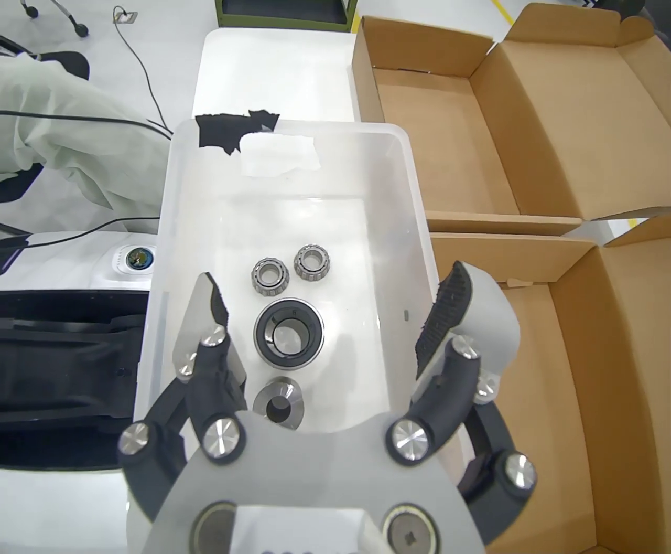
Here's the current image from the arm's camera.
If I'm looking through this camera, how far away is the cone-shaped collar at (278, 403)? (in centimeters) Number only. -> 18.3
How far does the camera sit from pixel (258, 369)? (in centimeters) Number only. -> 23.5
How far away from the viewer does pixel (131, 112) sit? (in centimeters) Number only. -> 47.3
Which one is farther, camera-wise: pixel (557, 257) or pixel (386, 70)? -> pixel (386, 70)
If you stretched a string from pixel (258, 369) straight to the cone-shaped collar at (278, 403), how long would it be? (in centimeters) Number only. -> 5.9
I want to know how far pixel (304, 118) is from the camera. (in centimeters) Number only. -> 34.1
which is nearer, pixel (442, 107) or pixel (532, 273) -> pixel (532, 273)
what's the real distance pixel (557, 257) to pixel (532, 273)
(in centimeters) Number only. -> 2.9
